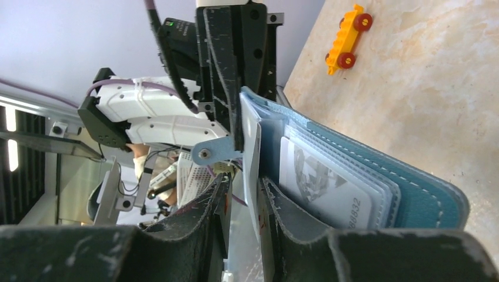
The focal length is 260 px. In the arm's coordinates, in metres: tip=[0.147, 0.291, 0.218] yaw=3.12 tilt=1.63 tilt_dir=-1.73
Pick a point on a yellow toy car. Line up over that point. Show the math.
Yellow toy car: pixel (356, 23)
Spot straight below the gripper: (480, 244)
Offset right in the picture ≈ 0.061 m (measured in the arm's xy plane; from this camera angle, the point appears left of the landing spot)
Offset up in the picture ≈ 0.346 m
Picture right, in the arm's axes = (cos(yaw), sin(yaw)) = (cos(3.12), sin(3.12)) = (-1.000, 0.022)
Picture up, in the arm's axes = (-sin(yaw), cos(yaw)) = (-0.022, -1.000)
Move = offset right * picture right + offset up * picture up = 0.061 * (-1.000, 0.022) + 0.346 * (-0.022, -1.000) = (-0.069, -0.345) m
Goal = tip + move = (0.147, 0.291) + (-0.069, -0.345) = (0.078, -0.054) m
Distance to move = sqrt((-0.069)^2 + (-0.345)^2) = 0.352 m
Lined up before moving (within 0.02 m)? 0.352 >= 0.02, so no
